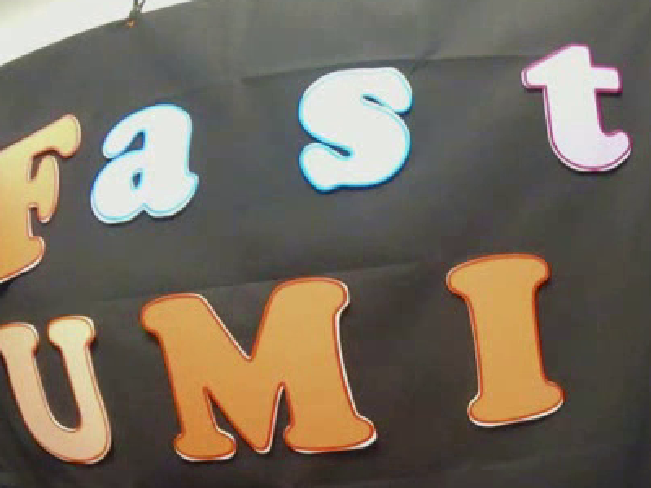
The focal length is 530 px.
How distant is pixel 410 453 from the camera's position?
0.839 meters

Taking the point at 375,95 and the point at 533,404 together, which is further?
the point at 375,95

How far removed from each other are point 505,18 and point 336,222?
0.597 metres

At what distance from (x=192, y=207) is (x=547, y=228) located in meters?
0.655

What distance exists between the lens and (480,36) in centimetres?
96.8

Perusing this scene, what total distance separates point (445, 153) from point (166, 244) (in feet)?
1.778

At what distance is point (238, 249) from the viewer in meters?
0.922

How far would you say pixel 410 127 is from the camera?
93.5 centimetres

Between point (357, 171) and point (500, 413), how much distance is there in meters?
0.546

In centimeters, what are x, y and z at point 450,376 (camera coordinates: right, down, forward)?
(20.3, 25.8, 85.0)

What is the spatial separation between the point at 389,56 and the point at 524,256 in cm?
52.0

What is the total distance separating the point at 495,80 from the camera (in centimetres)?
94.3

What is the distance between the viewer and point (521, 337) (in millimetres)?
845

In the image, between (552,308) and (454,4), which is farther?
(454,4)

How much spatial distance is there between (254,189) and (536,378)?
630 mm

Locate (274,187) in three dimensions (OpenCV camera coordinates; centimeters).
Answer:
(-9.8, -11.2, 93.9)

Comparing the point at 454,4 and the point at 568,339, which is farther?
the point at 454,4

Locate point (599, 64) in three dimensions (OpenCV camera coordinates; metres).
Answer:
(0.527, -0.450, 0.933)

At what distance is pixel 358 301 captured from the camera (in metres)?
0.885

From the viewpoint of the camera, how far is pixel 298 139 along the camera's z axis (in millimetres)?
954

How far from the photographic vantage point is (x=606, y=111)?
91.3 centimetres
